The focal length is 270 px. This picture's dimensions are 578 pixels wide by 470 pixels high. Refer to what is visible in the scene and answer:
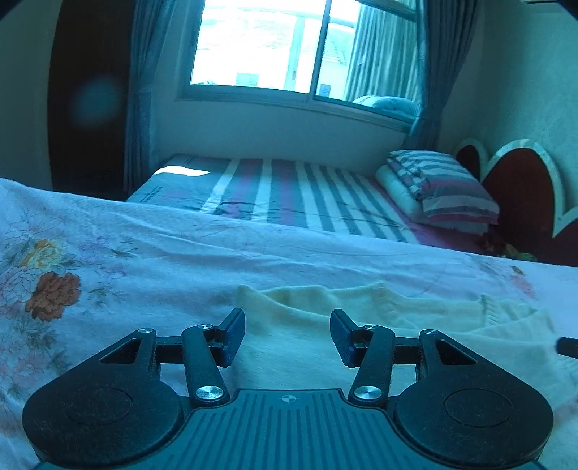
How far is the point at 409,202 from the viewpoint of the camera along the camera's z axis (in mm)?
1258

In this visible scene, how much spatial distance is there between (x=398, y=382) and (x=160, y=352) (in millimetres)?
148

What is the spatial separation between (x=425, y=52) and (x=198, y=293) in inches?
77.28

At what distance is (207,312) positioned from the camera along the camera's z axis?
196mm

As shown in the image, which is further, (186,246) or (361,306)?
(186,246)

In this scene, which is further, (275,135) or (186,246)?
(275,135)

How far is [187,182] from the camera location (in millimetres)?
1175

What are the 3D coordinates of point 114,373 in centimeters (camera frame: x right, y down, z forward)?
(-5.1, 3.6, 6.0)

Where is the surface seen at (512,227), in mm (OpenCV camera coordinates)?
(1269, -128, 1140)

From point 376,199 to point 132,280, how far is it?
137.3cm

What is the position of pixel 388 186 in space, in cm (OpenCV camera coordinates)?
(58.2, -37.5, 148.2)

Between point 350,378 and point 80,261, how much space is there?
0.866 ft

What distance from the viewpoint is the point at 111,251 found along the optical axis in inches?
9.16

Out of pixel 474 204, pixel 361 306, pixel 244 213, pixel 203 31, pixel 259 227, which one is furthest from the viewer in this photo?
pixel 203 31

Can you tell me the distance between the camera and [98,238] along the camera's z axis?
0.244 m

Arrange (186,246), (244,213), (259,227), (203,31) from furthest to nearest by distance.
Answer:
(203,31)
(244,213)
(259,227)
(186,246)

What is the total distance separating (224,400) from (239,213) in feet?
3.116

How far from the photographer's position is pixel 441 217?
45.37 inches

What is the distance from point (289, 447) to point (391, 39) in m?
3.442

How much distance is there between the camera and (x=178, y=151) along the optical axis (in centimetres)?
160.0

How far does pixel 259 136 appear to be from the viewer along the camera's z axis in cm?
162.6

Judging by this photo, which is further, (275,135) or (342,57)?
(342,57)

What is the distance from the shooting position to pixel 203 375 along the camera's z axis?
0.069m
